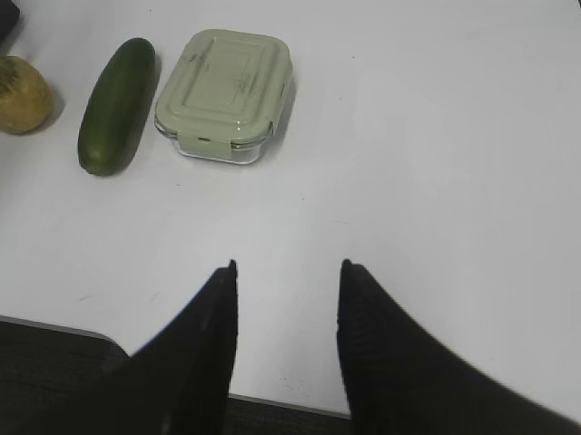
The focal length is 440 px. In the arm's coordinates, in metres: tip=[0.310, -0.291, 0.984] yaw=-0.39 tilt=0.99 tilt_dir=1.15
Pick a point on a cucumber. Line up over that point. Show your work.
Cucumber: at (116, 103)
Where the gripper would land: (271, 409)
Error right in the image ≈ -0.144 m
Error up in the image ≈ 0.255 m
Image right, in the arm's axes = (cos(yaw), sin(yaw)) = (cos(-0.39), sin(-0.39)) = (0.925, -0.380)
Image up, in the arm's axes = (-sin(yaw), cos(yaw)) = (0.380, 0.925)
Move = error right × image right + error up × image up = -0.144 × (0.925, -0.380) + 0.255 × (0.380, 0.925) = (-0.036, 0.291) m
New position = tip + move = (0.310, -0.291) + (-0.036, 0.291) = (0.274, 0.000) m
Length of the move = √((-0.036)² + 0.291²) = 0.293 m
Lined up before the move (within 0.02 m)? 0.293 ≥ 0.02, so no
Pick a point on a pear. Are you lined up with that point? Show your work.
Pear: at (23, 95)
Where the gripper would land: (271, 409)
Error right in the image ≈ -0.225 m
Error up in the image ≈ 0.257 m
Image right, in the arm's axes = (cos(yaw), sin(yaw)) = (cos(-0.39), sin(-0.39)) = (0.925, -0.380)
Image up, in the arm's axes = (-sin(yaw), cos(yaw)) = (0.380, 0.925)
Move = error right × image right + error up × image up = -0.225 × (0.925, -0.380) + 0.257 × (0.380, 0.925) = (-0.110, 0.323) m
New position = tip + move = (0.310, -0.291) + (-0.110, 0.323) = (0.200, 0.032) m
Length of the move = √((-0.110)² + 0.323²) = 0.341 m
Lined up (within 0.02 m)? 0.341 ≥ 0.02, so no
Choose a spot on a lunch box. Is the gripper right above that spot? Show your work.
Lunch box: at (224, 93)
Where the gripper would land: (271, 409)
Error right in the image ≈ -0.043 m
Error up in the image ≈ 0.250 m
Image right, in the arm's axes = (cos(yaw), sin(yaw)) = (cos(-0.39), sin(-0.39)) = (0.925, -0.380)
Image up, in the arm's axes = (-sin(yaw), cos(yaw)) = (0.380, 0.925)
Move = error right × image right + error up × image up = -0.043 × (0.925, -0.380) + 0.250 × (0.380, 0.925) = (0.055, 0.248) m
New position = tip + move = (0.310, -0.291) + (0.055, 0.248) = (0.365, -0.043) m
Length of the move = √(0.055² + 0.248²) = 0.254 m
Lined up (within 0.02 m)? 0.254 ≥ 0.02, so no
